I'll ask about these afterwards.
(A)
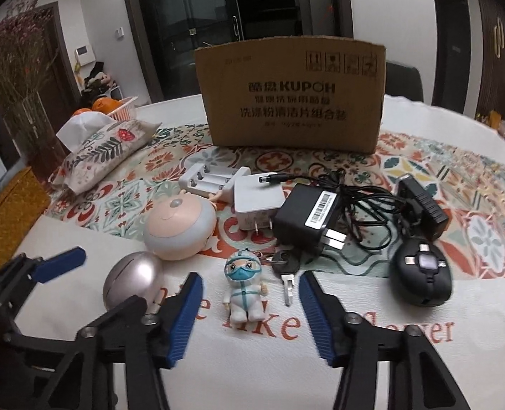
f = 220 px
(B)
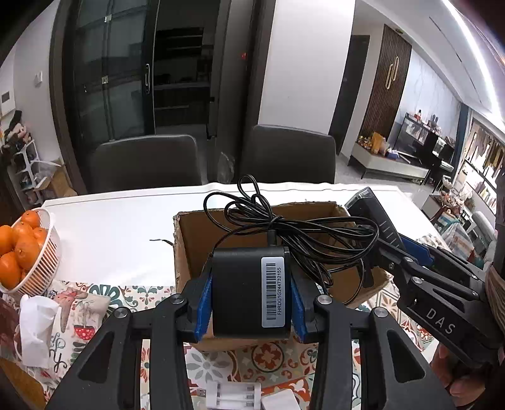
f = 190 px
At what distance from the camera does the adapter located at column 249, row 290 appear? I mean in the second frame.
9.1 cm
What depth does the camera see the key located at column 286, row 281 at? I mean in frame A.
15.2 cm
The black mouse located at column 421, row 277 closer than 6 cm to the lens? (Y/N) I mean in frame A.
N
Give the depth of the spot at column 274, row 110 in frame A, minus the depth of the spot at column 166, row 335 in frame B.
19.6 cm
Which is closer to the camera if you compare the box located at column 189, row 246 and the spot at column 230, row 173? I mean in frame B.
the box located at column 189, row 246
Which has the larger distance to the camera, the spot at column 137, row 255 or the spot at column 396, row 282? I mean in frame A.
the spot at column 137, row 255
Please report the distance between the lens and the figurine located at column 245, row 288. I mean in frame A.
13.3 cm
